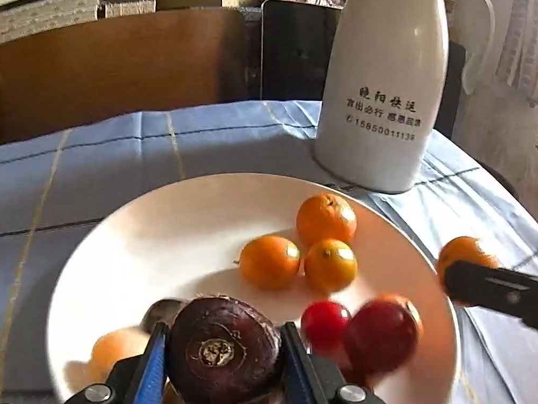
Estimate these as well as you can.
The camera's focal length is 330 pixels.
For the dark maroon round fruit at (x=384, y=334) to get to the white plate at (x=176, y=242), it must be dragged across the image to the left.
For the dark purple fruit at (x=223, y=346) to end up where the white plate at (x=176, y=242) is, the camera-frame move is 3.7 cm left, 3.8 cm up and 14.9 cm forward.
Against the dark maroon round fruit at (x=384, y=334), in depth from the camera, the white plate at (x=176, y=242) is farther.
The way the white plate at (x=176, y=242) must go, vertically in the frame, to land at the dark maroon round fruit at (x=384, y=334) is down.
